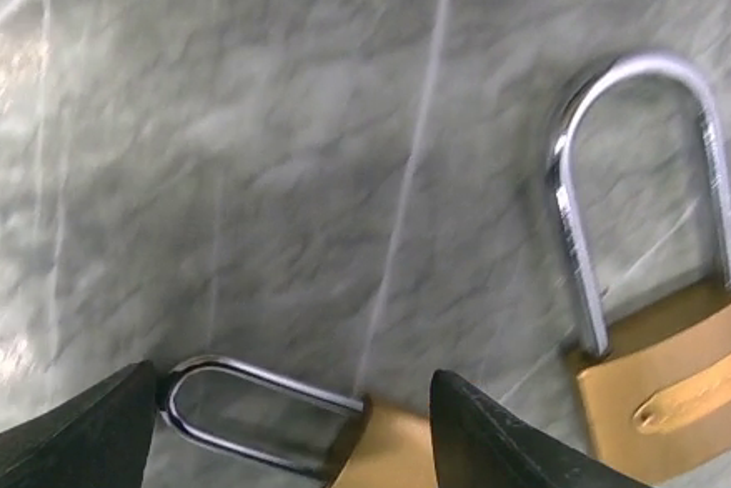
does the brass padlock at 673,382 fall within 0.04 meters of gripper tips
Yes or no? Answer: no
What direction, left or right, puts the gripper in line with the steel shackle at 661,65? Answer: right
